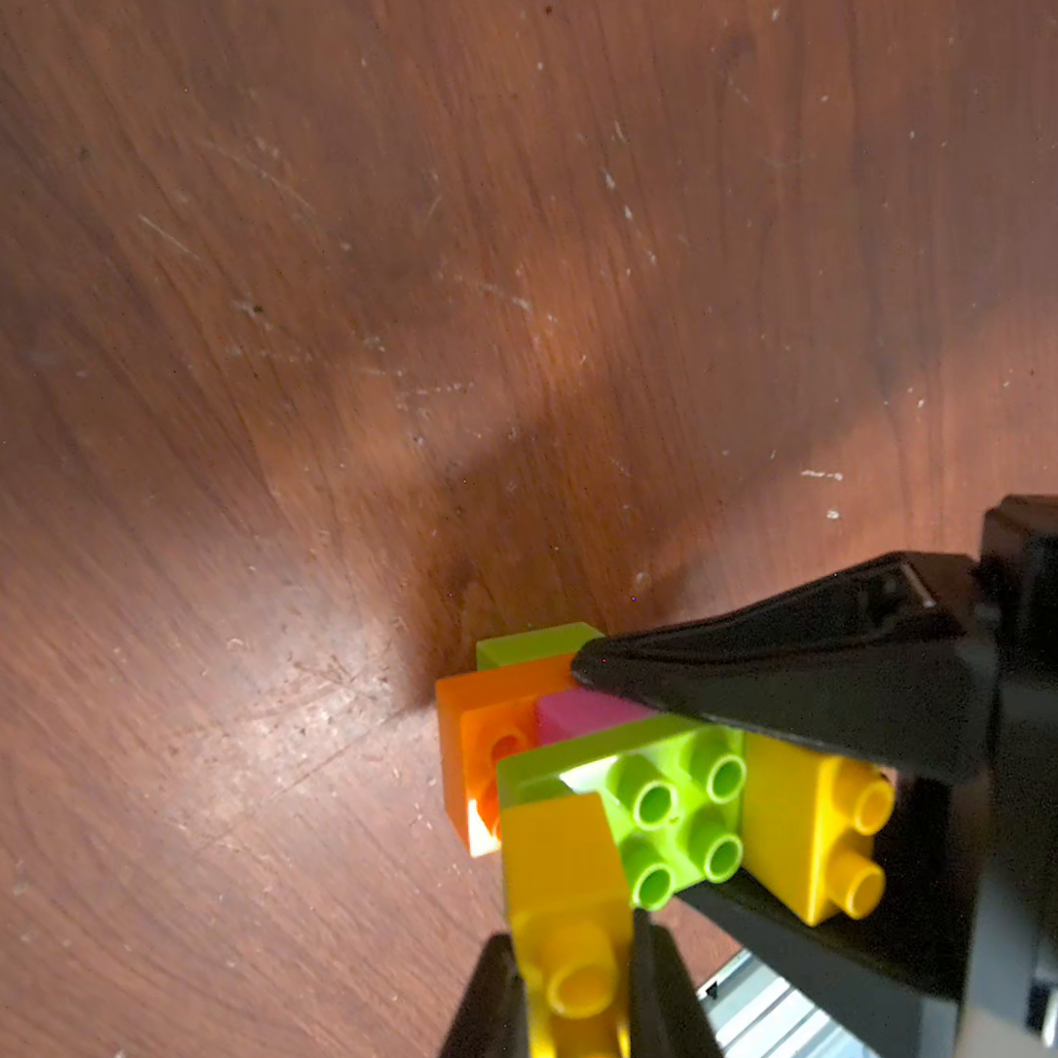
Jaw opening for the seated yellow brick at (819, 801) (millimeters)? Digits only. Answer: 25
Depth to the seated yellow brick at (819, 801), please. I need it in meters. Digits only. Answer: 0.12
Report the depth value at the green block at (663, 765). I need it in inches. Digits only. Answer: 5
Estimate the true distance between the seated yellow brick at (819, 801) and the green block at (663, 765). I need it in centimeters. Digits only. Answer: 3
